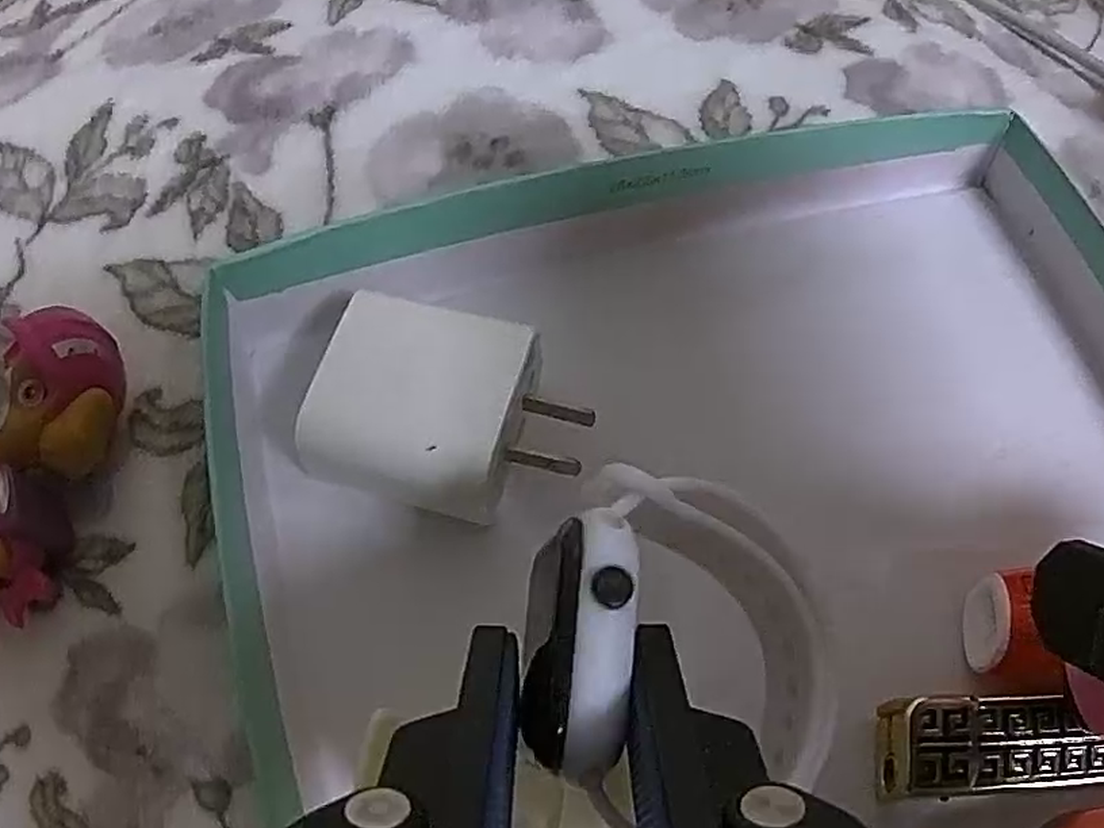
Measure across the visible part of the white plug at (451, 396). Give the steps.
Real size ≈ 4.2 cm
Edges: (420, 508), (474, 315)
Size in pixels = √((474 - 420)² + (508 - 315)²) = 200 px
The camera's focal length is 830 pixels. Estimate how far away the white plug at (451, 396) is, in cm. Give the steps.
Distance = focal length × real size / size in pixels = 830 × 4.2 / 200 = 17.4 cm
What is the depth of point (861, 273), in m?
0.214
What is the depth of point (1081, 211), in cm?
19.5
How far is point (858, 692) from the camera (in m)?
0.165
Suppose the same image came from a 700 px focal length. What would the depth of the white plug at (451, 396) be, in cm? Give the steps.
Distance = focal length × real size / size in pixels = 700 × 4.2 / 200 = 14.7 cm
